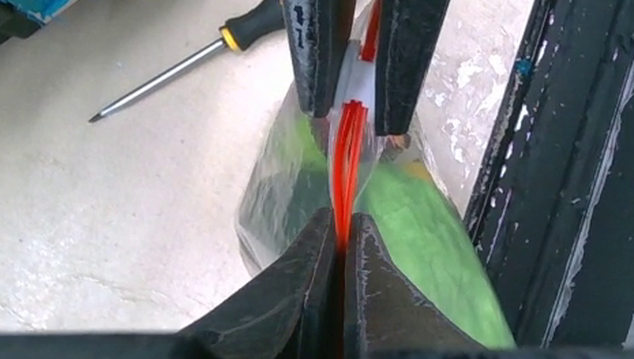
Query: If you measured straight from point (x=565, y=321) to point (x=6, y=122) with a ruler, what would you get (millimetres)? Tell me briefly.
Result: Estimated: 371 mm.
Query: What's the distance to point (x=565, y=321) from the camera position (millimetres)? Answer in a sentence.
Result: Its depth is about 365 mm.
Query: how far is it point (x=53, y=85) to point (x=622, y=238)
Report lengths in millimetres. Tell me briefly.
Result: approx 373 mm
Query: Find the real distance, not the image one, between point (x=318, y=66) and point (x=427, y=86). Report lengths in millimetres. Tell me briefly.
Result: Somewhere around 285 mm.
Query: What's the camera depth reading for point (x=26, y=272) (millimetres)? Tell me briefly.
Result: 383 mm, roughly.
